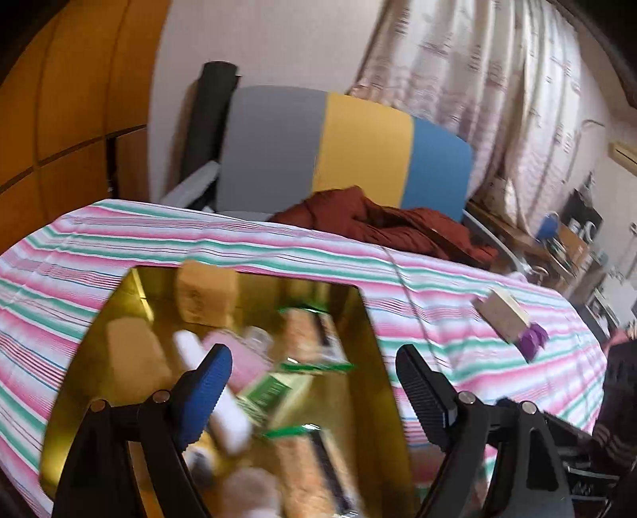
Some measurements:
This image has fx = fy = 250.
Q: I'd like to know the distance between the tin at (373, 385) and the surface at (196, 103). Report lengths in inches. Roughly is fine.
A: 46 inches
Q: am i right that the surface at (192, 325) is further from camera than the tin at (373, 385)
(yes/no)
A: yes
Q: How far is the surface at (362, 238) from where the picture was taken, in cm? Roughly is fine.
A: 57 centimeters
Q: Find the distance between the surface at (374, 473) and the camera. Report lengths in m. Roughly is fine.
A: 0.15 meters
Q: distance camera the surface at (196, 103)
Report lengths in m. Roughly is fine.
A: 0.77 meters
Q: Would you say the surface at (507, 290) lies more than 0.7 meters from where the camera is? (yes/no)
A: no
